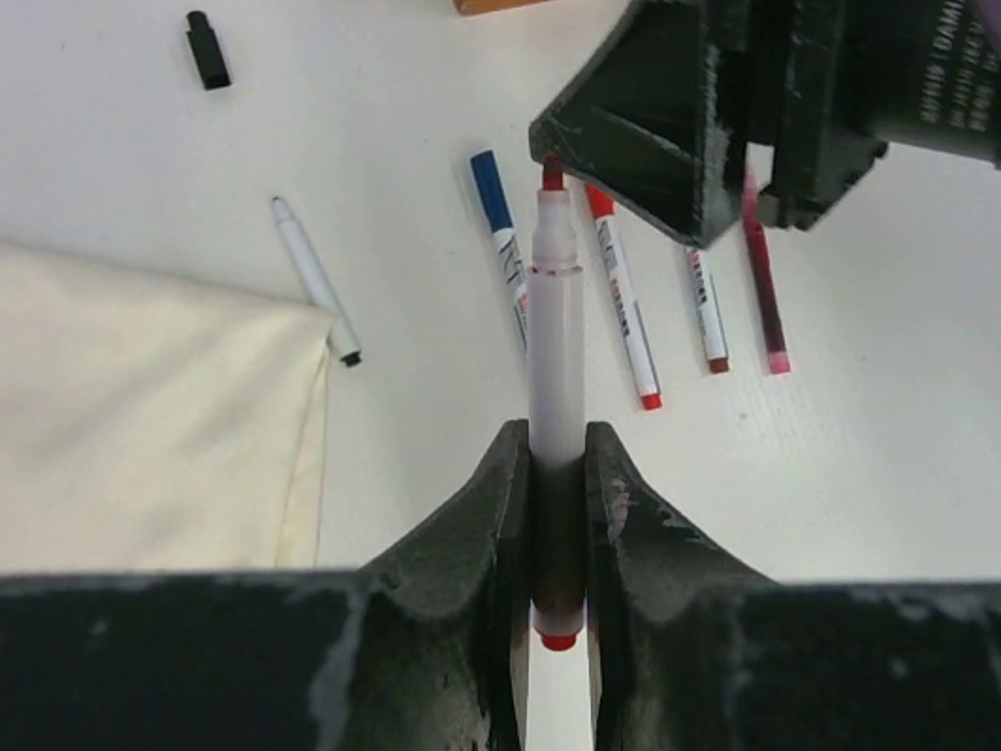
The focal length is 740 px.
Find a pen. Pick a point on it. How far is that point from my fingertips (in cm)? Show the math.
Where the fingertips would meet: pixel (558, 436), depth ≈ 14.9 cm
Pen: pixel (343, 341), depth ≈ 32.5 cm
Forward = object depth - fingertip depth = 32.5 - 14.9 = 17.6 cm
Right of the fingertips ≈ -9.8 cm
Down from the fingertips ≈ -1.9 cm
Total distance = √(forward² + right² + down²) = √(17.6² + (-9.8)² + (-1.9)²) = 20.2 cm
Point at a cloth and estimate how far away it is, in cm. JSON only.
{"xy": [142, 409], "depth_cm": 29.1}
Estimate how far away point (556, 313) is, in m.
0.11
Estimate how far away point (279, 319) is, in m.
0.31
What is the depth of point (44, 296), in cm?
28.8
